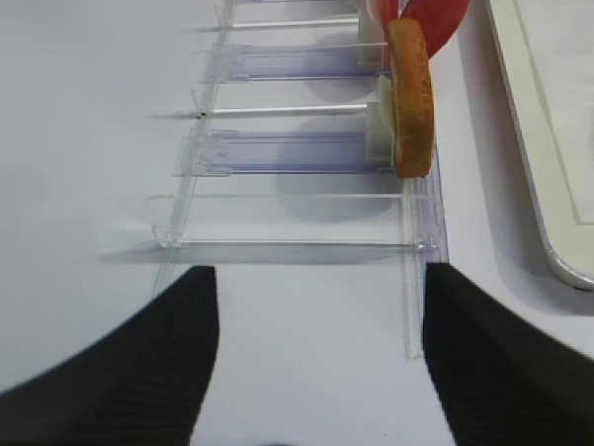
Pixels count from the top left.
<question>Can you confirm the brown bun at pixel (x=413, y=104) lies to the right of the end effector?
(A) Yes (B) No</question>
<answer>A</answer>
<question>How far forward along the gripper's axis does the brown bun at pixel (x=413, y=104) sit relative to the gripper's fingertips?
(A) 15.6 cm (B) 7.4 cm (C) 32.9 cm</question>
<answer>A</answer>
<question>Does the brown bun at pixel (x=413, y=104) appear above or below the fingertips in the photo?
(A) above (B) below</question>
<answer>A</answer>
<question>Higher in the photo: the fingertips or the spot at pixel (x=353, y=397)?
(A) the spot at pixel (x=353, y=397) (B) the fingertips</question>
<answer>B</answer>
